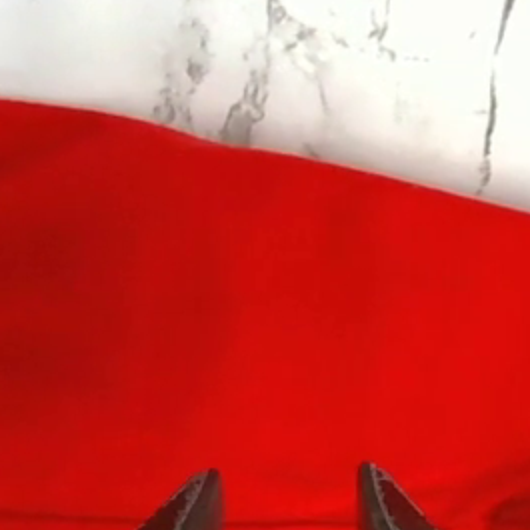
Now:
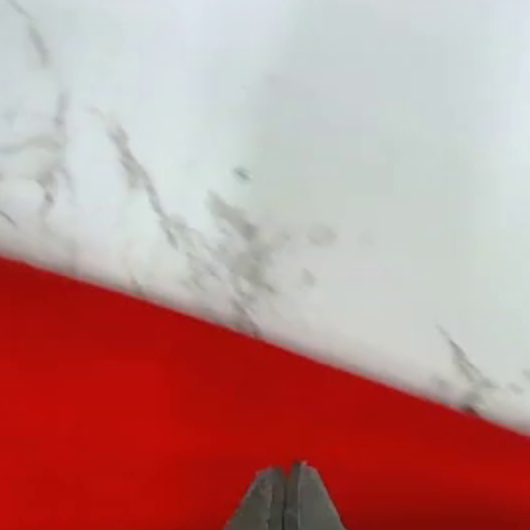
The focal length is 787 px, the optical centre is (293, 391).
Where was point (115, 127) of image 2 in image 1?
out of view
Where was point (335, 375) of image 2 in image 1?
out of view
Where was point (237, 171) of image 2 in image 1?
out of view
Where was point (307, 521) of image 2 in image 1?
on the gripper
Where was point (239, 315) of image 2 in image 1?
out of view
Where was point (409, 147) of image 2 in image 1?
out of view
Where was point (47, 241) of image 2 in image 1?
out of view
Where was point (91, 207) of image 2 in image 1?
out of view
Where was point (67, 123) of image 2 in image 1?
out of view
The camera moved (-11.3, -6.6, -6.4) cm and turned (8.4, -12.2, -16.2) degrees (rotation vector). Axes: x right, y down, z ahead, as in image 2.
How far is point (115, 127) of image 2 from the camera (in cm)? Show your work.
Same point in image 1: out of view, so can't triangulate
Depth by eye ≈ 19.0 cm
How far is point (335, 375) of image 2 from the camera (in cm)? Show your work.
Same point in image 1: out of view, so can't triangulate
Depth by eye ≈ 21.2 cm
